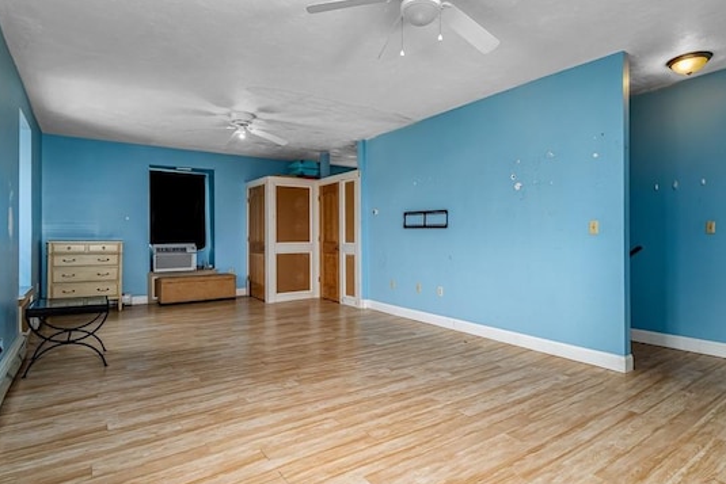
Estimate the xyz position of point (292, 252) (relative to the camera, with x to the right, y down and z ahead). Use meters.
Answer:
(-1.22, 0.19, 7.28)

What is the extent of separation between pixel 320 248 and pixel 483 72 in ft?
14.9

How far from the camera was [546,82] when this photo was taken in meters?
3.76

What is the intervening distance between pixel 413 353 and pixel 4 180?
3.59 meters

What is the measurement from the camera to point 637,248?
3784 millimetres

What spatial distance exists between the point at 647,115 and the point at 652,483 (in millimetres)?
3699

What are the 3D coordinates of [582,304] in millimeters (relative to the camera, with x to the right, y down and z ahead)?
(1954, 552, 3487)

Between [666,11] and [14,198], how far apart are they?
5.27 metres

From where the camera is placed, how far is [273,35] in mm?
3107

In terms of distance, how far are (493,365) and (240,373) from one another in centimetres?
211

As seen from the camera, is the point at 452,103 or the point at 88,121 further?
the point at 88,121

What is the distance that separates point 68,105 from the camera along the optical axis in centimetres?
491

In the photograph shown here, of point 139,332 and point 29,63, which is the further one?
point 139,332

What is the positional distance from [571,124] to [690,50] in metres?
1.00

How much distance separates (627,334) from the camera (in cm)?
322

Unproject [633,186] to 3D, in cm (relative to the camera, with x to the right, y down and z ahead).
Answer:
(289, -59, 415)

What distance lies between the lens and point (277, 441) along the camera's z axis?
226 cm

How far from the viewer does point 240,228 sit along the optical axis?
798 centimetres

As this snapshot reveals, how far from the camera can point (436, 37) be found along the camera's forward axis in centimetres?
307

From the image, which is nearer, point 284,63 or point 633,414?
point 633,414

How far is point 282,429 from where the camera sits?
94.7 inches

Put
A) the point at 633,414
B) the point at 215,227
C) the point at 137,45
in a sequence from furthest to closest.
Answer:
1. the point at 215,227
2. the point at 137,45
3. the point at 633,414

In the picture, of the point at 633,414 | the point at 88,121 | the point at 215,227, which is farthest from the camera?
the point at 215,227
